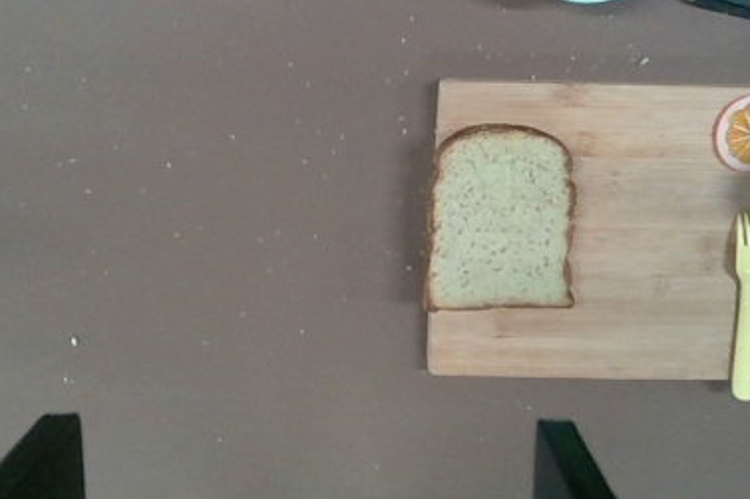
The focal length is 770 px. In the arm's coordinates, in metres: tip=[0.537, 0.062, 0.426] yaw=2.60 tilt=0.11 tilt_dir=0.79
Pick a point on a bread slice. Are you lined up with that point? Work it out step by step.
Bread slice: at (502, 199)
Going straight down, the gripper lands at: (361, 114)
Error right in the picture ≈ 0.105 m
Error up in the picture ≈ -0.060 m
Picture right, in the arm's axes = (cos(yaw), sin(yaw)) = (cos(2.60), sin(2.60)) = (-0.857, 0.516)
Picture up, in the arm's axes = (-sin(yaw), cos(yaw)) = (-0.516, -0.857)
Move = error right · picture right + error up · picture up = 0.105 · (-0.857, 0.516) + (-0.060) · (-0.516, -0.857) = (-0.059, 0.106) m
New position = tip + move = (0.537, 0.062) + (-0.059, 0.106) = (0.478, 0.168) m
Length of the move = √((-0.059)² + 0.106²) = 0.121 m
Lined up (within 0.02 m)? 0.121 ≥ 0.02, so no
